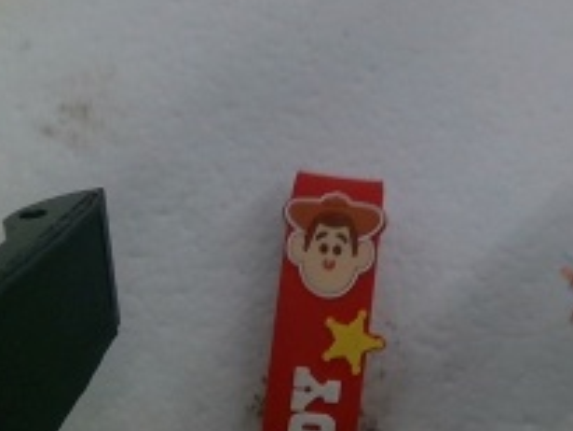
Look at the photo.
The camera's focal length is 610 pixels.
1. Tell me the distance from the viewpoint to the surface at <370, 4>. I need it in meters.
0.132 meters
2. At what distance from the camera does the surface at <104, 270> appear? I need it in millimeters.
96 millimeters
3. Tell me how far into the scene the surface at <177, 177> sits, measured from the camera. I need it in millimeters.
126 millimeters
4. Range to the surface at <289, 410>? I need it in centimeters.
10.7 centimeters
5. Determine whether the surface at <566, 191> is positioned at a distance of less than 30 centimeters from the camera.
Yes
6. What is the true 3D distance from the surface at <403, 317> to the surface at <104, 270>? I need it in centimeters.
5.7 centimeters
